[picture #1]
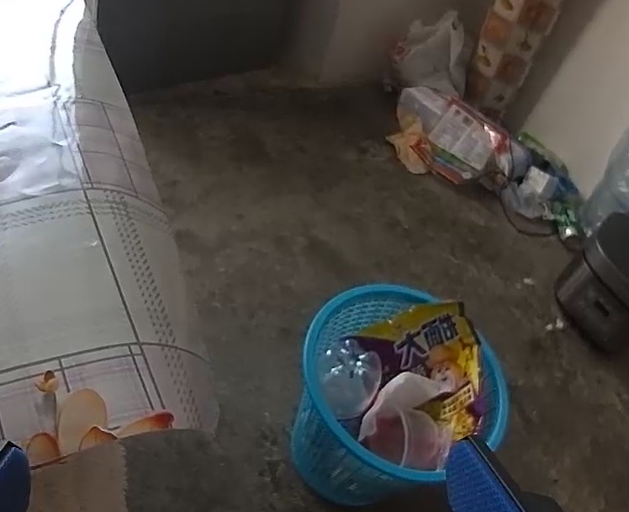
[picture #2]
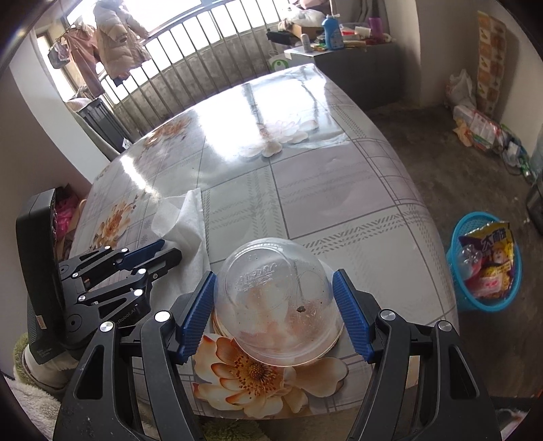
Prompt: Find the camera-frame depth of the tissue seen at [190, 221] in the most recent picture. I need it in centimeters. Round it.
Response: 19 cm

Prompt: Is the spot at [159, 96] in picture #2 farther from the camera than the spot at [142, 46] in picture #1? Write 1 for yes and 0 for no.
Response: 1

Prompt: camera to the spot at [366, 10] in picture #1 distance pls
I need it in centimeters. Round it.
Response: 133 cm

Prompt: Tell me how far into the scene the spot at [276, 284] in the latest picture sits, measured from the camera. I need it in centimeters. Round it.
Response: 10 cm

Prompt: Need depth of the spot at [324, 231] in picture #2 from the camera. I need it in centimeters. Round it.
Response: 16 cm

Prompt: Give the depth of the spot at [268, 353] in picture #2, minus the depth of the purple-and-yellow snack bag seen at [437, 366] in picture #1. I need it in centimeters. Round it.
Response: -50 cm

